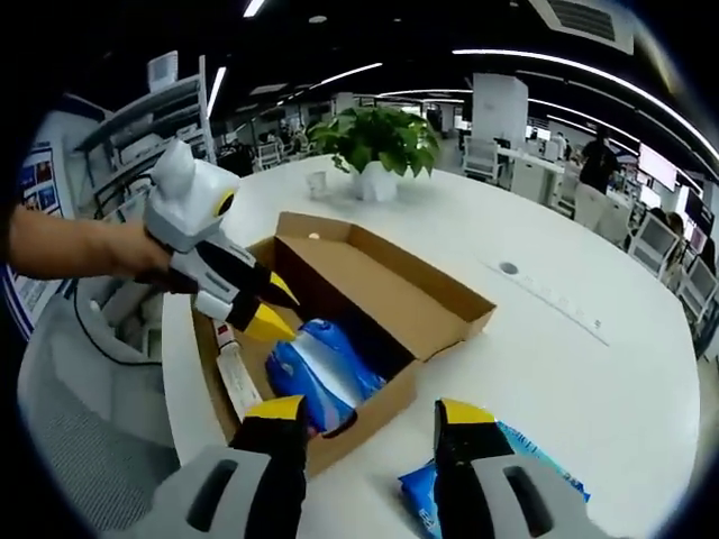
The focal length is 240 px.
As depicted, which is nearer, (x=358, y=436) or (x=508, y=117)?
(x=358, y=436)

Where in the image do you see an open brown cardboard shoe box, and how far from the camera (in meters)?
(392, 292), 0.293 meters

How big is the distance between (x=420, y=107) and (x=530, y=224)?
240.37 inches

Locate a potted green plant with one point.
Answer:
[375,140]

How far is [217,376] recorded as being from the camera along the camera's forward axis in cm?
18.6

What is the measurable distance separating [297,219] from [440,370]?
304 mm

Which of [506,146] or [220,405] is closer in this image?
[220,405]

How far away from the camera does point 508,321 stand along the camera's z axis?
0.30 metres

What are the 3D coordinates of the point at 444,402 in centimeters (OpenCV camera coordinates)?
(3.4, 5.1, 9.5)

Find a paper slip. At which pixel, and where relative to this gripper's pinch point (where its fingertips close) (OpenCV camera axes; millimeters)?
(236,376), offset (-134, 26, 56)

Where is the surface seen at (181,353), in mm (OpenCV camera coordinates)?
(-291, 99, 273)

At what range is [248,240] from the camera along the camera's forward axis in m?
0.53

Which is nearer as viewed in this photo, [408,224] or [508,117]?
[408,224]

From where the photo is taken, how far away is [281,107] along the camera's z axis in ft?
14.39

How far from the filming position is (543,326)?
288 mm

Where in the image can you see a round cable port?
(508, 267)

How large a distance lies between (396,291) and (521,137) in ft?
18.38

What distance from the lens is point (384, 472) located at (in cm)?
17.1

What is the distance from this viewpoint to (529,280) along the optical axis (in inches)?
14.68

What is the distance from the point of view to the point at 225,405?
0.16m

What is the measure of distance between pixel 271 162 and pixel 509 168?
13.926ft
